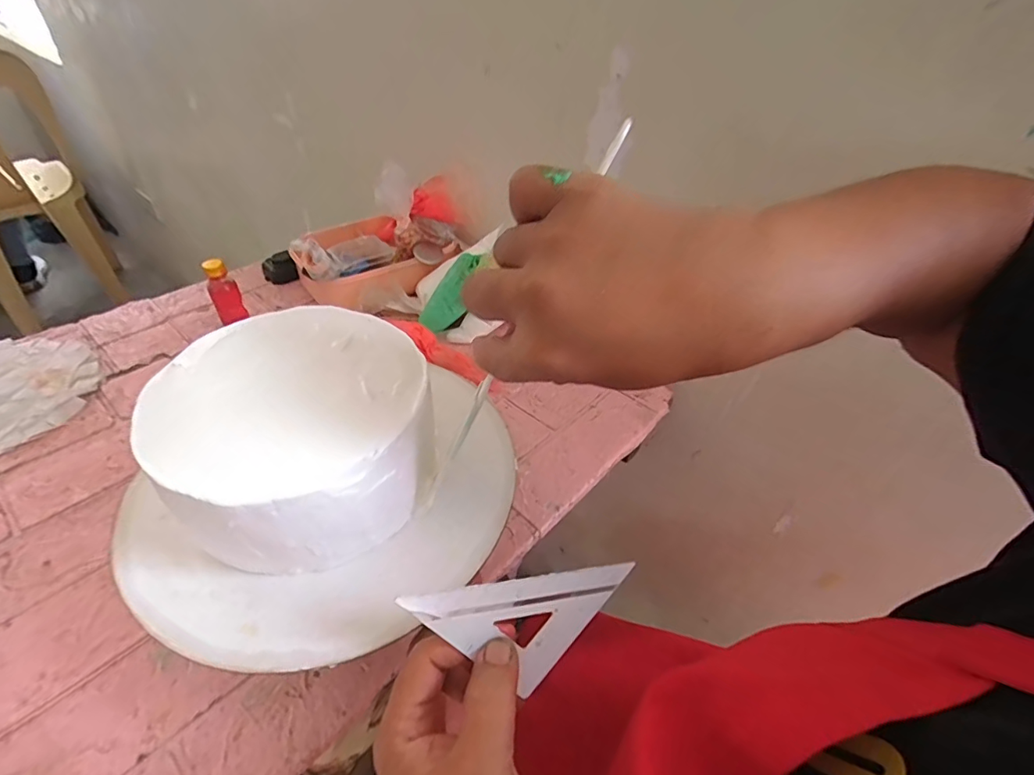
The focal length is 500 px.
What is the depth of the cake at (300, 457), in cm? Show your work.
Edge pixels: (130, 440), (434, 440)
True size ≈ 18.4 cm
Apparent size = 434 − 130 = 304 px
Depth = focal length × true size / apparent size = 500 × 18.4 / 304 = 30.3 cm
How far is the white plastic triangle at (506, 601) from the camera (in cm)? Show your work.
Edge pixels: (396, 601), (634, 566)
True size ≈ 11.7 cm
Apparent size = √((634 − 396)² + (601 − 566)²) = 241 px
Depth = focal length × true size / apparent size = 500 × 11.7 / 241 = 24.3 cm
